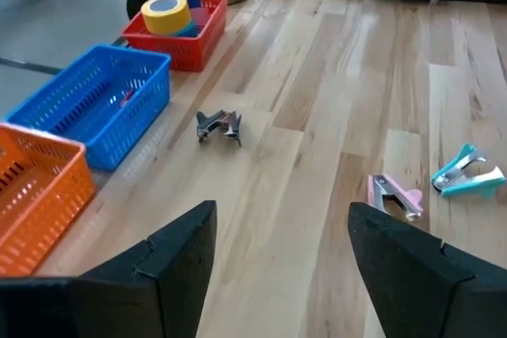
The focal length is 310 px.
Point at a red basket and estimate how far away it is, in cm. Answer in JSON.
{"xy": [190, 50], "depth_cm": 40.8}
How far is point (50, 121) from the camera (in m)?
0.349
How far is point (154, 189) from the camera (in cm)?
31.6
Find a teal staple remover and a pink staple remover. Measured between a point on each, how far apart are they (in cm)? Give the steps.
Teal staple remover: at (451, 182), depth: about 28.8 cm
Pink staple remover: at (383, 188), depth: about 28.5 cm
Offset across the image: about 6.6 cm
Depth offset = 28.8 - 28.5 = 0.3 cm
Straight-line distance = sqrt(offset across the image^2 + depth offset^2) = sqrt(6.6^2 + 0.3^2) = 6.6 cm
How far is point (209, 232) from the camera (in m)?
0.093
